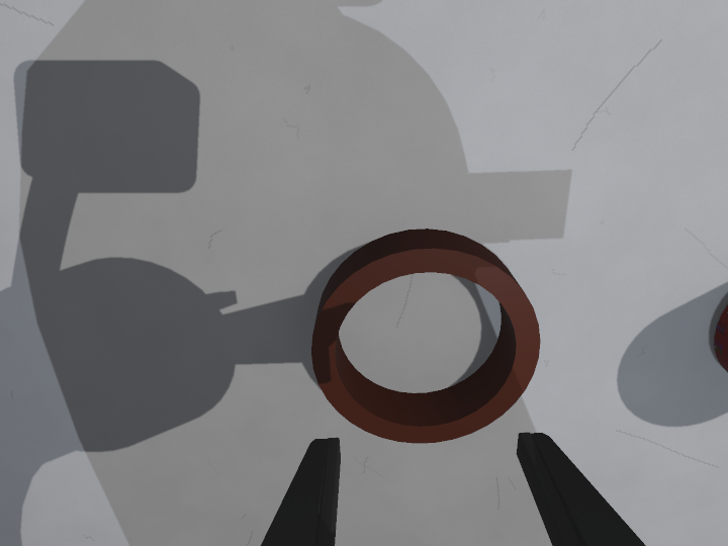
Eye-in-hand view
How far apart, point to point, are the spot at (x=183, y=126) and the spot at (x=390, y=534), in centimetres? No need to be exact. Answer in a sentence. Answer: Measured in 3D, the distance from the spot at (x=183, y=126) to the spot at (x=390, y=534) is 24 cm.
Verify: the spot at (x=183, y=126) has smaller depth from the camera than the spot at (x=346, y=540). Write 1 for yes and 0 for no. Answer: 1
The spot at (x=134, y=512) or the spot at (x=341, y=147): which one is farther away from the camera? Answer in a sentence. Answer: Between the spot at (x=134, y=512) and the spot at (x=341, y=147), the one lying at greater depth is the spot at (x=134, y=512).
